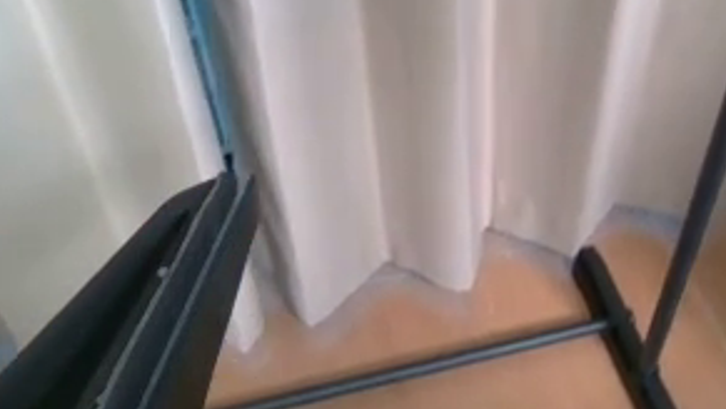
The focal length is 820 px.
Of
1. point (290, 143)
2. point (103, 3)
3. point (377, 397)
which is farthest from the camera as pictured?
point (377, 397)

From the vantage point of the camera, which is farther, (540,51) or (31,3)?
(540,51)

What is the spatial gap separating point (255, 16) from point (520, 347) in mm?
535

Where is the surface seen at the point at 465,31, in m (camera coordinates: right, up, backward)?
(0.099, 0.167, -0.784)

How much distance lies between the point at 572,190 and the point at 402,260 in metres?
0.234

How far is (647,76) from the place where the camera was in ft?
3.172

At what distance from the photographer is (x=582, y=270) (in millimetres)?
1068

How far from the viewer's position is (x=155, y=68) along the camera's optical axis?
0.730m

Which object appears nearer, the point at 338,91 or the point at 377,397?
the point at 338,91

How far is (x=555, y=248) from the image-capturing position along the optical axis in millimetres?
1079

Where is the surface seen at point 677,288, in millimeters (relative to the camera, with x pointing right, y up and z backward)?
(324, -85, -806)

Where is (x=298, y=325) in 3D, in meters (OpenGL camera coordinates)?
(-0.079, -0.154, -1.066)

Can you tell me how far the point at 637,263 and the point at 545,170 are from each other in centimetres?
22.3

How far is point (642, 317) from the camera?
3.379 ft

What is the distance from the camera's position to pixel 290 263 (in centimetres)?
93.7

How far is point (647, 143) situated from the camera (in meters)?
1.040

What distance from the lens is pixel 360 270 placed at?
1.038 meters

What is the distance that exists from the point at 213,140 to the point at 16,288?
25.8 centimetres

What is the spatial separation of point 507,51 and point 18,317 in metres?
0.585

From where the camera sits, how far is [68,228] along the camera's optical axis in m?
0.886

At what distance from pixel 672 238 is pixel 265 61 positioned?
2.207 ft

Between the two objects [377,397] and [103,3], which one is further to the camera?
[377,397]

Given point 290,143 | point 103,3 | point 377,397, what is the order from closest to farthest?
point 103,3 → point 290,143 → point 377,397
